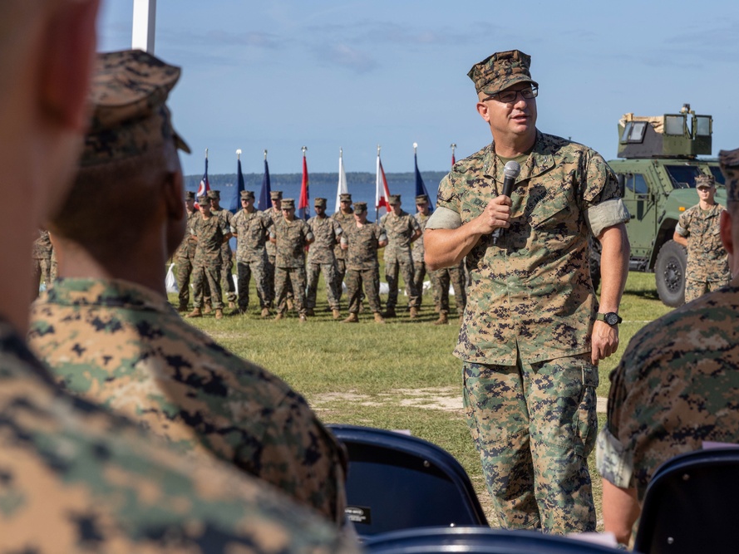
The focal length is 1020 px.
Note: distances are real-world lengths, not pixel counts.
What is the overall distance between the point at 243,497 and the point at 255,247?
17.9m

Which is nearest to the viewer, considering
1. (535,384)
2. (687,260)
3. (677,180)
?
(535,384)

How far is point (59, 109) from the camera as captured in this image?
57cm

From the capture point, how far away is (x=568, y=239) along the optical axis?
3852 mm

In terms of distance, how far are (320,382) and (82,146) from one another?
8587 millimetres

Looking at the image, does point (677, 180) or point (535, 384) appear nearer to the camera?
point (535, 384)

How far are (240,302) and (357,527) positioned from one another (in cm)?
1586

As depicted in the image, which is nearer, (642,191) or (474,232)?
(474,232)

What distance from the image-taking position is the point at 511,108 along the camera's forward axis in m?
3.88

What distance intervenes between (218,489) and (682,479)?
5.77 ft

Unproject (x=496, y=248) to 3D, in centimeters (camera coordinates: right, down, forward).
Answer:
(49, -11, 391)

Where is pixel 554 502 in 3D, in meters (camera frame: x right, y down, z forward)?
(0.67, 0.81, 3.66)

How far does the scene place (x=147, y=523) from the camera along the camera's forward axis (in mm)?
472

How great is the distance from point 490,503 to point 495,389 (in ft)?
6.62

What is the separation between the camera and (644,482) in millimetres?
2480

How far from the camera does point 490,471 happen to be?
12.7 feet

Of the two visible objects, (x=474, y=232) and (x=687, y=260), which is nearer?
(x=474, y=232)

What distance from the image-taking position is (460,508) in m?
2.35

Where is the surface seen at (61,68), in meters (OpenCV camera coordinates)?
(-0.17, -0.11, 0.56)

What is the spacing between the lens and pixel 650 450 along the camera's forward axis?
2456 millimetres

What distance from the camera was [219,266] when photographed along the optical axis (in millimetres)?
17894

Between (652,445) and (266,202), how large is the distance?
69.5ft

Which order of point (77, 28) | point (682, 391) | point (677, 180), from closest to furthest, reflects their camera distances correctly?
point (77, 28) < point (682, 391) < point (677, 180)
